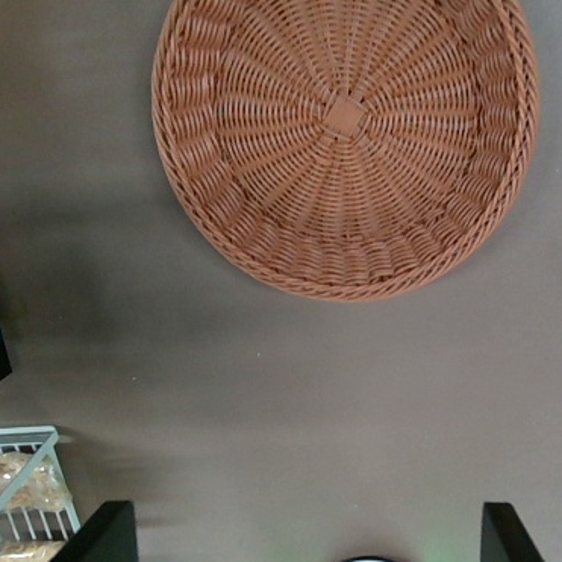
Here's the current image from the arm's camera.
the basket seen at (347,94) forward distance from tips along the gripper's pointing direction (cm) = 34.7
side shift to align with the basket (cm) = 0.6 to the right
